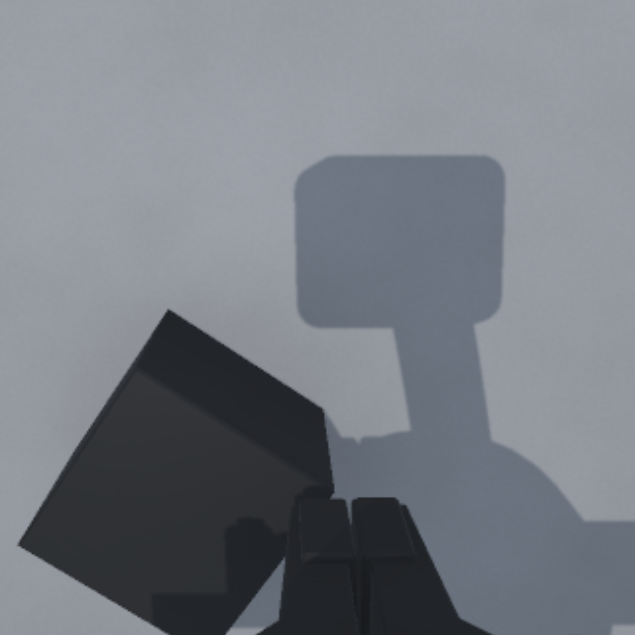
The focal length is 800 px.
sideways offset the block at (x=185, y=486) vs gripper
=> Around 2.7 cm left.
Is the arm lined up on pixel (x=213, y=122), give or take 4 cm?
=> Nope
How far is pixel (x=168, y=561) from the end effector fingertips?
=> roughly 3.2 cm
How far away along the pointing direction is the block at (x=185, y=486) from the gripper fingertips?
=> Approx. 0.7 cm.
